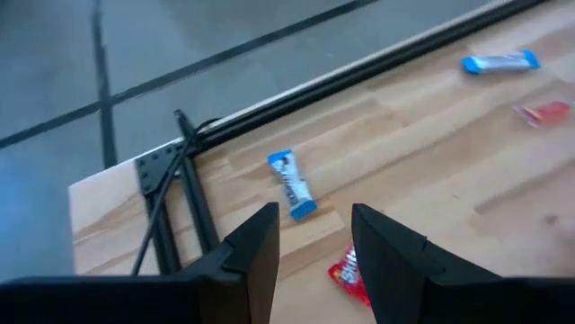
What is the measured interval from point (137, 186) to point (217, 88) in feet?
4.166

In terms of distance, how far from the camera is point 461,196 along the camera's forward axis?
354 mm

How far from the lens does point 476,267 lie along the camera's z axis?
0.062m

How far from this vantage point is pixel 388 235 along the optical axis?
7.8cm

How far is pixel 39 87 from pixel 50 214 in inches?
35.77

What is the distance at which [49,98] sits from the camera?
68.18 inches

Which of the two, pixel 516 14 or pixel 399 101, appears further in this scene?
pixel 516 14

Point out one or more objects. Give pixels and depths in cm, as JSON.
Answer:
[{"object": "black frame rail", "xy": [359, 76], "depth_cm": 43.7}, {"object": "red packet", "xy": [349, 271], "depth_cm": 31.8}, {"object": "blue-and-white bar", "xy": [292, 184], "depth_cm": 36.6}]

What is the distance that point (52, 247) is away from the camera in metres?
1.322

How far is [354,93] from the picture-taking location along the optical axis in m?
0.438

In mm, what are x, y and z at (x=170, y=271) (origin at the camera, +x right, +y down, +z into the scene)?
(-141, 125, 342)

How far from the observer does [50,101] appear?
172.0cm

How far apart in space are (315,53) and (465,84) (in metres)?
1.296

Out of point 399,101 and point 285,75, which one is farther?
point 285,75

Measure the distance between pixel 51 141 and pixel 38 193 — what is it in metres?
0.302

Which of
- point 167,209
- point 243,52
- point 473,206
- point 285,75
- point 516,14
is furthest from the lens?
point 243,52

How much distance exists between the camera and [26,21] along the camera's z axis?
208.9 cm

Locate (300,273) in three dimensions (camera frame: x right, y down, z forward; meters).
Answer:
(0.012, 0.127, 0.341)
